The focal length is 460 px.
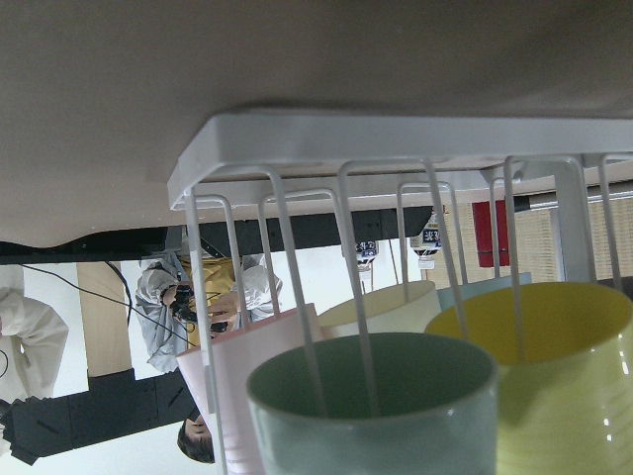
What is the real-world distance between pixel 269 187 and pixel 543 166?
0.569 feet

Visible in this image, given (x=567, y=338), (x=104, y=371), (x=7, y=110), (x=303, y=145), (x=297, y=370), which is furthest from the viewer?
(x=104, y=371)

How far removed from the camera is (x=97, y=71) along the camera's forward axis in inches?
3.66

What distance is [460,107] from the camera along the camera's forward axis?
150 mm

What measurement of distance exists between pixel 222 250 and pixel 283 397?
1.496 feet

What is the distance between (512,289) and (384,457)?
123mm

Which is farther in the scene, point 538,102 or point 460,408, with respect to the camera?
point 538,102

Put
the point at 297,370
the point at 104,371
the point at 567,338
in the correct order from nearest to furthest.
the point at 297,370 < the point at 567,338 < the point at 104,371

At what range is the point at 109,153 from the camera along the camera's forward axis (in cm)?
16.3

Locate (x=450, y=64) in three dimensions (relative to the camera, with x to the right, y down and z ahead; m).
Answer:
(0.032, -0.042, 0.110)

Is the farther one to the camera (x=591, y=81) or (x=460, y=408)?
(x=591, y=81)

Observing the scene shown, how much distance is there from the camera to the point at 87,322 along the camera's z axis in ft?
3.482

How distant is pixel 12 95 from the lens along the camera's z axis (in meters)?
0.100

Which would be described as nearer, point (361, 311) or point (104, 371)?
point (361, 311)

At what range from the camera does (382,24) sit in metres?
0.085

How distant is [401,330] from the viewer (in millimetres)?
235

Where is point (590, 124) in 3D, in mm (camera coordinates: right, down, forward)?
(112, -47, 188)

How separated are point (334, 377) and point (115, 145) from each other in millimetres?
111

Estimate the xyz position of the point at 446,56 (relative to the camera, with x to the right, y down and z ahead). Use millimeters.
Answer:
(30, -42, 105)

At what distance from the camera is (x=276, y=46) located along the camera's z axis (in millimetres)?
90

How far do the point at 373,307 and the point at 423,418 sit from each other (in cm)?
17.4

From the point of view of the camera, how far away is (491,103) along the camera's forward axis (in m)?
0.150
